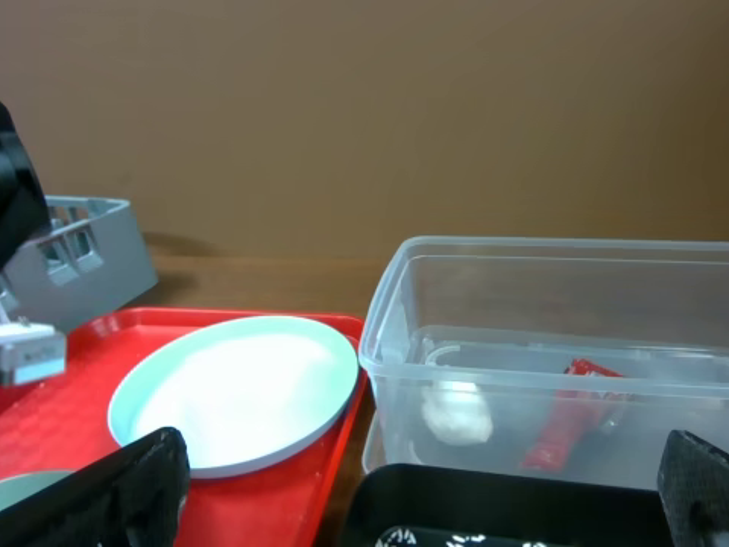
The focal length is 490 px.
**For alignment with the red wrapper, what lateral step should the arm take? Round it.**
0.08 metres right

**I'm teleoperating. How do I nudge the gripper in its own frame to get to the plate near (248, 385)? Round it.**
0.14 metres left, 0.18 metres down, 0.25 metres forward

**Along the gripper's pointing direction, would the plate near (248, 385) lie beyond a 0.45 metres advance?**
no

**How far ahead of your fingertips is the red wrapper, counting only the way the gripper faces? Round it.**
around 0.13 metres

